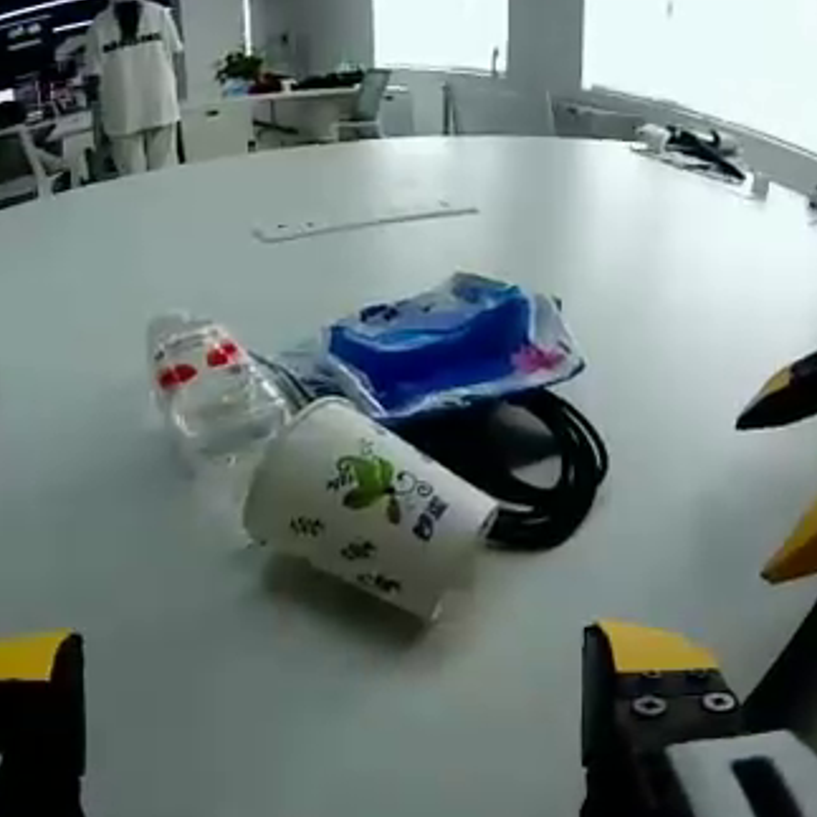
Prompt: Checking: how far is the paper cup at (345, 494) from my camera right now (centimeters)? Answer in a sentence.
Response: I'd estimate 18.8 cm.

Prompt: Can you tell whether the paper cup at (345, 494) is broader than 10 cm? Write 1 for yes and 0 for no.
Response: 0

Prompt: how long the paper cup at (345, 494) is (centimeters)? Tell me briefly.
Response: close to 8.5 cm

